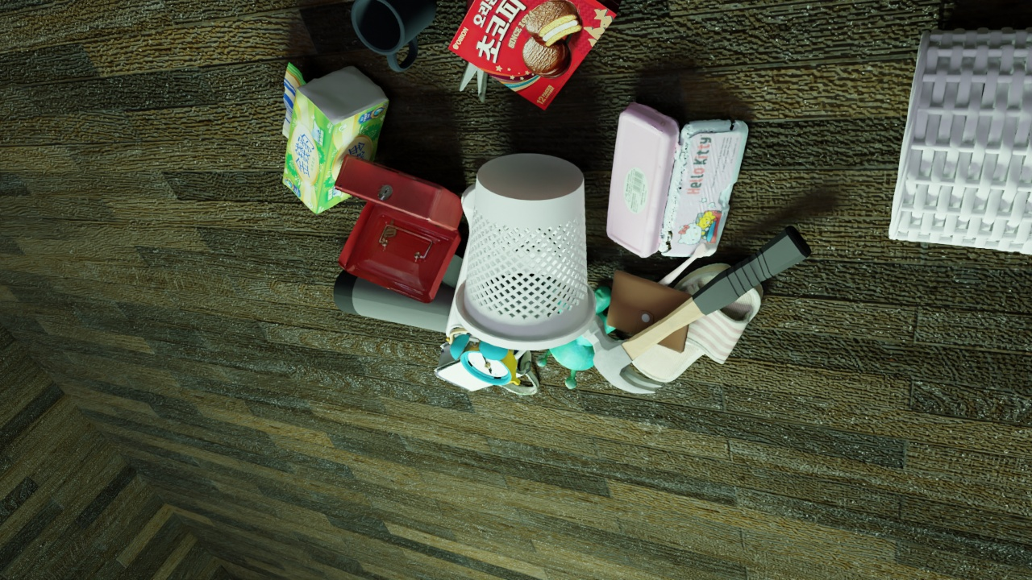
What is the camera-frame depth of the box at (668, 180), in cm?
88.5
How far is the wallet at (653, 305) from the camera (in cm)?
101.4
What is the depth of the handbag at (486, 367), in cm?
128.3
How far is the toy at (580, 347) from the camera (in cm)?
112.6
